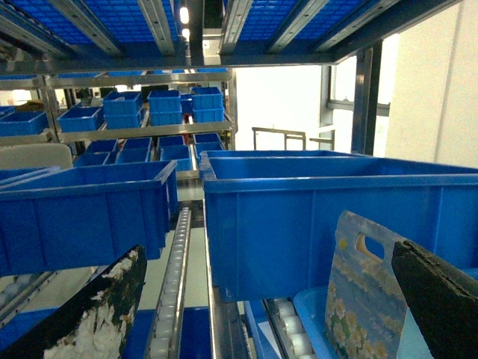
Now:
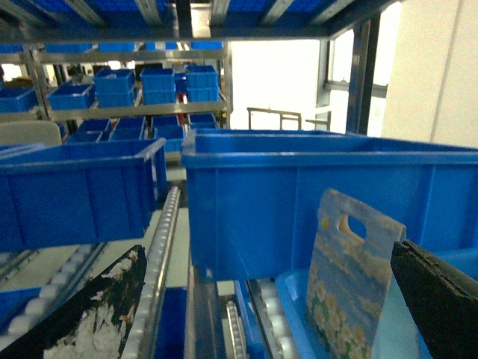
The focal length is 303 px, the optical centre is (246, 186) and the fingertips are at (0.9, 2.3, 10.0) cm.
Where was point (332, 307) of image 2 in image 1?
[353, 325]
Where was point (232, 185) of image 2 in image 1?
[251, 208]
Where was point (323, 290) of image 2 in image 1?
[342, 308]
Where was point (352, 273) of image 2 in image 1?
[371, 291]
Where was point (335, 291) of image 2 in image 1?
[355, 309]
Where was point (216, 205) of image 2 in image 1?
[237, 228]
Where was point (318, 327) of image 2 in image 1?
[338, 344]
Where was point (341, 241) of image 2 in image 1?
[360, 261]
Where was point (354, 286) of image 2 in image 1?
[374, 303]
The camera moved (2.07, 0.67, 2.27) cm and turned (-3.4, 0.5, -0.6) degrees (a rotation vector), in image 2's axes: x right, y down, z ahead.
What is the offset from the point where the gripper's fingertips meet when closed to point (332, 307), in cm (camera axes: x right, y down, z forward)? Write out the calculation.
Same point in image 1: (353, 325)
Lens distortion: small
Without the rotation = (353, 325) rotated by (3.4, -0.5, 0.6) degrees = (346, 304)
Disparity in x = 346 − 332 = 14 px
Pixels from centre = 346 − 246 = 100 px
Depth = (focal length × move right − pixels from centre × move ahead) ÷ disparity = (303 × 2.07 − 100 × 2.27) ÷ 14 = (627.21 − 227) ÷ 14 = 400.21 ÷ 14 = 28.6 cm
Right of the camera = (x − centre x) × depth ÷ focal length = (332 − 246) × 28.6 ÷ 303 = 8.1 cm
Down from the camera = (y − centre y) × depth ÷ focal length = (307 − 186) × 28.6 ÷ 303 = 11.4 cm
Offset = (right, down, depth) − fingertips = (8.1, 11.4, 28.6) − (0.9, 2.3, 10.0) = (7.2, 9.1, 18.6) cm
Between the fingers? no
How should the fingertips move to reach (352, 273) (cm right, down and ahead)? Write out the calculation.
Same point in image 1: (371, 291)
Lens distortion: small
Without the rotation = (371, 291) rotated by (3.4, -0.5, 0.6) degrees = (365, 272)
Disparity in x = 365 − 352 = 13 px
Pixels from centre = 365 − 246 = 119 px
Depth = (focal length × move right − pixels from centre × move ahead) ÷ disparity = (303 × 2.07 − 119 × 2.27) ÷ 13 = (627.21 − 270.13) ÷ 13 = 357.08 ÷ 13 = 27.5 cm
Right of the camera = (x − centre x) × depth ÷ focal length = (352 − 246) × 27.5 ÷ 303 = 9.6 cm
Down from the camera = (y − centre y) × depth ÷ focal length = (273 − 186) × 27.5 ÷ 303 = 7.9 cm
Offset = (right, down, depth) − fingertips = (9.6, 7.9, 27.5) − (0.9, 2.3, 10.0) = (8.7, 5.6, 17.5) cm
Between the fingers? no
